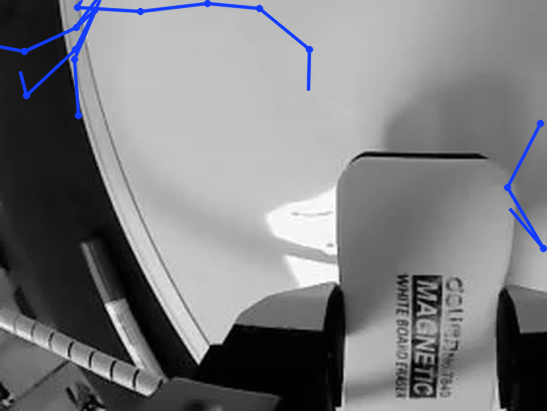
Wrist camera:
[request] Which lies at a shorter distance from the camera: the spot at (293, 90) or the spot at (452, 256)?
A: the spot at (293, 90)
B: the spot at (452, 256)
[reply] B
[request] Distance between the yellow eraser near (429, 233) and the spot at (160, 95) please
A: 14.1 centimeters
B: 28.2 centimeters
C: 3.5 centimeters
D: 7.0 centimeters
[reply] A
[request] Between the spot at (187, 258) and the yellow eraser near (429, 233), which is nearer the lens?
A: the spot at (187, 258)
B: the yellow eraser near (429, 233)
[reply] B
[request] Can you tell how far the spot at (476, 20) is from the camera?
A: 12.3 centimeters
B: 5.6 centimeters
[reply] A
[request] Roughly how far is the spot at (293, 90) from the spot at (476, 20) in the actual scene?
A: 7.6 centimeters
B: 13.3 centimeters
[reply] A
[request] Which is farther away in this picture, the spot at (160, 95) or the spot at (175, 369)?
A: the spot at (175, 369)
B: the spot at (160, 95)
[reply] A
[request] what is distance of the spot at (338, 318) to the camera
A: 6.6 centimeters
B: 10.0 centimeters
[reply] B
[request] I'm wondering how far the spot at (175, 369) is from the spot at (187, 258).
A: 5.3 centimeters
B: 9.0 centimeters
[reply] B
